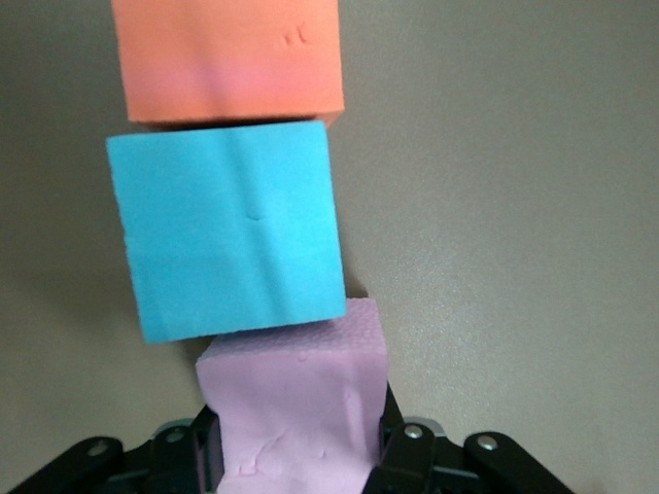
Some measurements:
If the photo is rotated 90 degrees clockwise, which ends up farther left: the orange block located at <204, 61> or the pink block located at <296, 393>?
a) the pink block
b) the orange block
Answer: a
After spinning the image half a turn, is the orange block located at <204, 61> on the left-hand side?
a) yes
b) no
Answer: b
